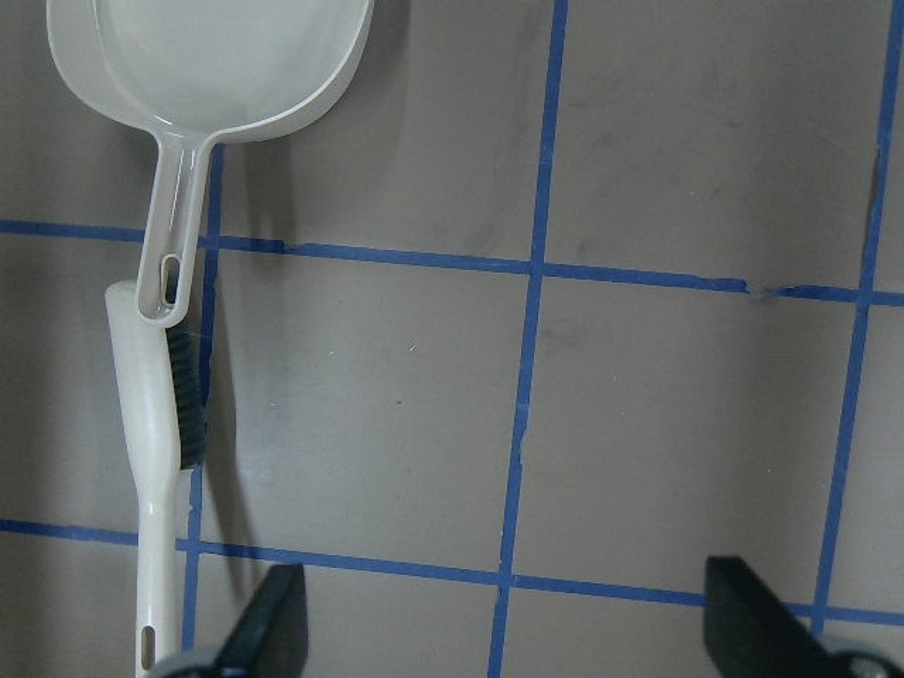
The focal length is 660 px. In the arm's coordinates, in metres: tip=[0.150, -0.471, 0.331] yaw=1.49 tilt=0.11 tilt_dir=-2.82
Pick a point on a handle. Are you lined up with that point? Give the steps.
Handle: pixel (184, 156)
Where the gripper would land: (494, 414)
Error right in the image ≈ -0.197 m
Error up in the image ≈ 0.180 m
Image right, in the arm's axes = (cos(yaw), sin(yaw)) = (cos(1.49), sin(1.49)) = (0.081, 0.997)
Image up, in the arm's axes = (-sin(yaw), cos(yaw)) = (-0.997, 0.081)
Move = error right × image right + error up × image up = -0.197 × (0.081, 0.997) + 0.180 × (-0.997, 0.081) = (-0.195, -0.182) m
Target = tip + move = (0.150, -0.471) + (-0.195, -0.182) = (-0.045, -0.653) m
Distance to move = √((-0.195)² + (-0.182)²) = 0.267 m
Lined up (within 0.02 m)? 0.267 ≥ 0.02, so no
